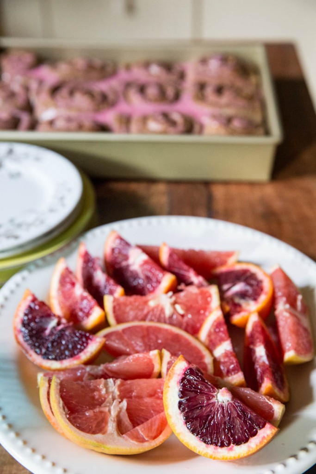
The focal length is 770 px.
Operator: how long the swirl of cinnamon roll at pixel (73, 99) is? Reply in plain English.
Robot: Judging from the image, the swirl of cinnamon roll at pixel (73, 99) is about 9 cm long.
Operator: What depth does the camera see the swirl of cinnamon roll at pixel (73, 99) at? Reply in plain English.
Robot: The swirl of cinnamon roll at pixel (73, 99) lies at roughly 85 cm from the camera.
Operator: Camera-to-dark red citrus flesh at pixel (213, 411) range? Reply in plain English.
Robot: Looking through the camera, the dark red citrus flesh at pixel (213, 411) is about 47 cm away.
